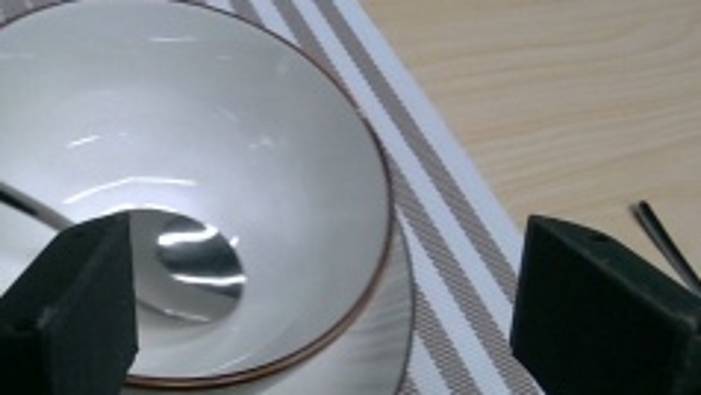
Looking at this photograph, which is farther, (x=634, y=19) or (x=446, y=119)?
(x=634, y=19)

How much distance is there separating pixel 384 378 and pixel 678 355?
123 mm

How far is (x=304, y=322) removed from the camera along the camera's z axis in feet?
0.545

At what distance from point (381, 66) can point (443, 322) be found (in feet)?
0.444

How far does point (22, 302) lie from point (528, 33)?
1.170ft

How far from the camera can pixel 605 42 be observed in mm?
402

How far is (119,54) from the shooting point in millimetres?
174

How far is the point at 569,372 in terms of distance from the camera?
9.1 cm

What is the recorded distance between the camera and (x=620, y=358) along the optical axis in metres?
0.081

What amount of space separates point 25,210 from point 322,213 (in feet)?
0.262

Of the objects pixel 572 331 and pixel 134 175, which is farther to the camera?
pixel 134 175

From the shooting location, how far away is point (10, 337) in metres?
0.061

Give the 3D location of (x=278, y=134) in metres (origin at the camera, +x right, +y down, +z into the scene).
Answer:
(-0.022, -0.019, 0.190)

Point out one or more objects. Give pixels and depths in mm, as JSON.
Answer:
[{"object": "spoon", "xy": [198, 260], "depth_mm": 194}, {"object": "bowl", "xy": [151, 142], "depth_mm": 187}]

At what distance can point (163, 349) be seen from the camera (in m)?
0.184

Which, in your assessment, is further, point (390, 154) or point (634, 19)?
point (634, 19)

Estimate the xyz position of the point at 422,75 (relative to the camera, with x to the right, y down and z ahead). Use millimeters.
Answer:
(34, -60, 325)

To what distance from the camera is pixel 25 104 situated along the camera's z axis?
0.156m
